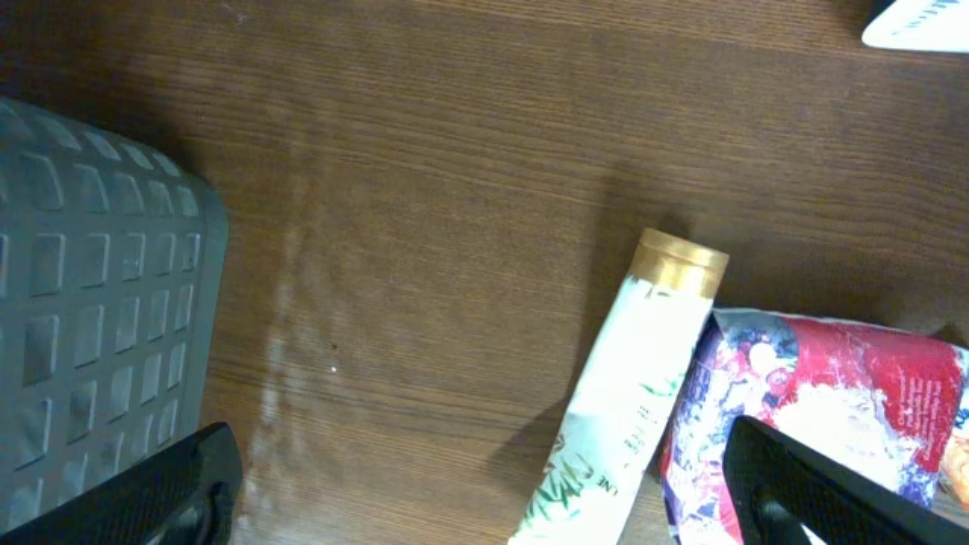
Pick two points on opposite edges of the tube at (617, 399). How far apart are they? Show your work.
True size ≈ 5.5 cm
Opposite edges: (579, 383), (666, 420)
Size in the image = sqrt((666 - 579)^2 + (420 - 383)^2) = 95 px
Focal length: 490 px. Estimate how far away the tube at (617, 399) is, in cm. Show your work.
Depth = focal length * true size / size in the image = 490 * 5.5 / 95 = 28.4 cm
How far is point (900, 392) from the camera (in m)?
0.235
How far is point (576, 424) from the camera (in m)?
0.301
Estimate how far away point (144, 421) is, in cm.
27.0
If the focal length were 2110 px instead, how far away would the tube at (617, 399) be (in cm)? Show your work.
Depth = focal length * true size / size in the image = 2110 * 5.5 / 95 = 122.2 cm
